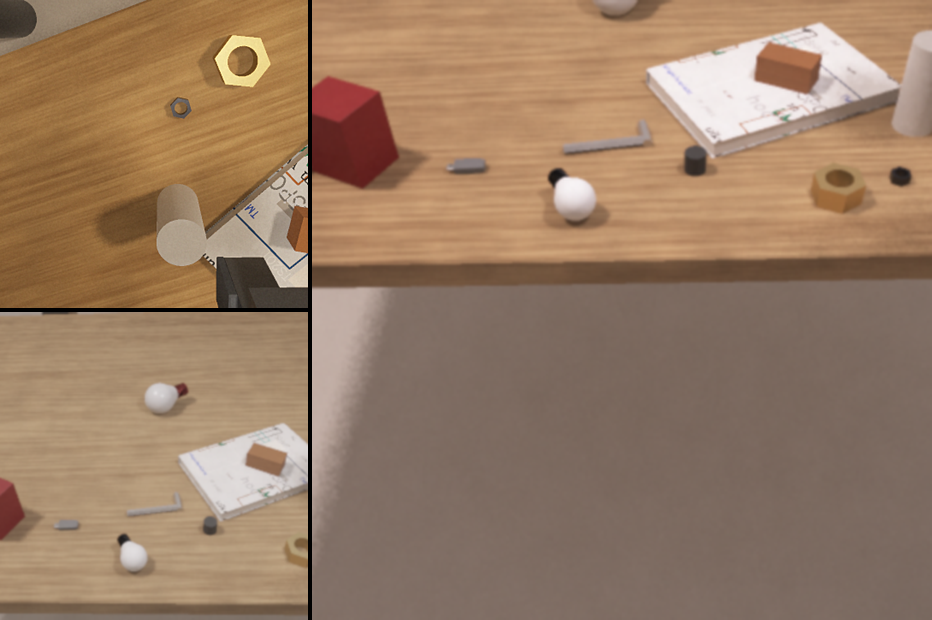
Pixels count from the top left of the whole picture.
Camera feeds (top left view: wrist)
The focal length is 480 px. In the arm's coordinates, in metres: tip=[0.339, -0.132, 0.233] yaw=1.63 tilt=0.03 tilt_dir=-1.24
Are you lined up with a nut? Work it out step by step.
Nut: pixel (186, 112)
Going straight down, the gripper lands at: (128, 116)
Offset right in the picture ≈ 0.049 m
Offset up in the picture ≈ 0.003 m
Picture right, in the arm's axes = (cos(yaw), sin(yaw)) = (cos(1.63), sin(1.63)) = (-0.059, 0.998)
Picture up, in the arm's axes = (-sin(yaw), cos(yaw)) = (-0.998, -0.059)
Move = offset right × picture right + offset up × picture up = 0.049 × (-0.059, 0.998) + 0.003 × (-0.998, -0.059) = (-0.006, 0.049) m
Target = tip + move = (0.339, -0.132) + (-0.006, 0.049) = (0.333, -0.083) m
Distance to move = √((-0.006)² + 0.049²) = 0.049 m
Lined up (within 0.02 m)? 0.049 ≥ 0.02, so no
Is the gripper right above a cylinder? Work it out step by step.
Cylinder: pixel (180, 226)
Going straight down, the gripper lands at: (128, 116)
Offset right in the picture ≈ 0.041 m
Offset up in the picture ≈ -0.068 m
Picture right, in the arm's axes = (cos(yaw), sin(yaw)) = (cos(1.63), sin(1.63)) = (-0.059, 0.998)
Picture up, in the arm's axes = (-sin(yaw), cos(yaw)) = (-0.998, -0.059)
Move = offset right × picture right + offset up × picture up = 0.041 × (-0.059, 0.998) + (-0.068) × (-0.998, -0.059) = (0.065, 0.045) m
Target = tip + move = (0.339, -0.132) + (0.065, 0.045) = (0.404, -0.087) m
Distance to move = √(0.065² + 0.045²) = 0.079 m
Lined up (within 0.02 m)? 0.079 ≥ 0.02, so no
